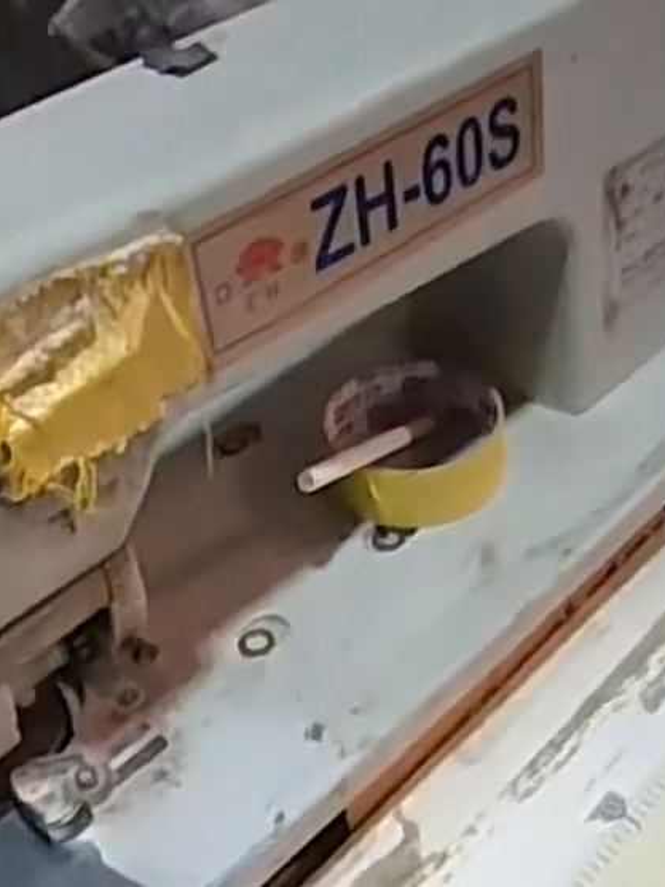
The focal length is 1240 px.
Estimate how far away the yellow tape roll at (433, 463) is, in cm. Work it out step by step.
Edges: (326, 443), (506, 443)
True size ≈ 8.0 cm
Apparent size = 506 − 326 = 180 px
Distance = focal length × true size ÷ apparent size = 1240 × 8.0 ÷ 180 = 55.1 cm
